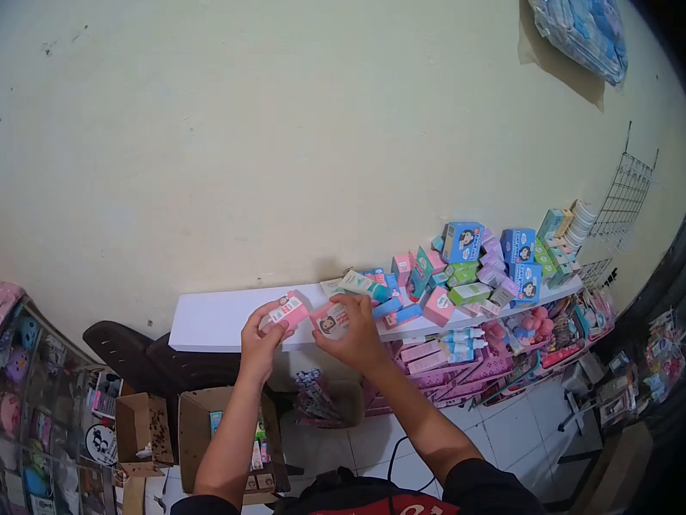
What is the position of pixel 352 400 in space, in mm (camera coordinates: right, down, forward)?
(72, 772, 1287)

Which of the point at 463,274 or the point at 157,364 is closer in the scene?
the point at 463,274

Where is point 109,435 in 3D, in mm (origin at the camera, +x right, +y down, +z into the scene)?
(-1291, 1061, 788)

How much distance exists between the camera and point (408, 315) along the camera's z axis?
54.0 cm

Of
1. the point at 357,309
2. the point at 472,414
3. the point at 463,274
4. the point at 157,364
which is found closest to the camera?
the point at 357,309

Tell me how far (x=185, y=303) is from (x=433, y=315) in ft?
1.92

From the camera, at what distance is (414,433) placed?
362mm

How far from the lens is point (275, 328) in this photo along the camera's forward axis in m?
0.41

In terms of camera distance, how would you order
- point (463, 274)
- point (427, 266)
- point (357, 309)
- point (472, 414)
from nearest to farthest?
1. point (357, 309)
2. point (427, 266)
3. point (463, 274)
4. point (472, 414)

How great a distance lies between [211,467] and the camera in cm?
27.7

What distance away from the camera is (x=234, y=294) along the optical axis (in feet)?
2.07

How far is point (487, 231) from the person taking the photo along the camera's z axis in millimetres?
575

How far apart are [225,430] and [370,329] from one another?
0.30 metres

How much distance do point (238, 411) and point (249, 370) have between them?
0.250ft

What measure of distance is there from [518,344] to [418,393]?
53.4 centimetres

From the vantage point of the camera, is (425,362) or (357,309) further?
(425,362)

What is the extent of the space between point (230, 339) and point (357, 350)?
14.32 inches

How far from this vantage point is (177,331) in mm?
545

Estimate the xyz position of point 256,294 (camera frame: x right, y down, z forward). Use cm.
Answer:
(-21.9, 9.6, 64.9)

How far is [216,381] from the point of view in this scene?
851 mm

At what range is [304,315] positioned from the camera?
46.3cm

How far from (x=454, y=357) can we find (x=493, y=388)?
2.817 ft
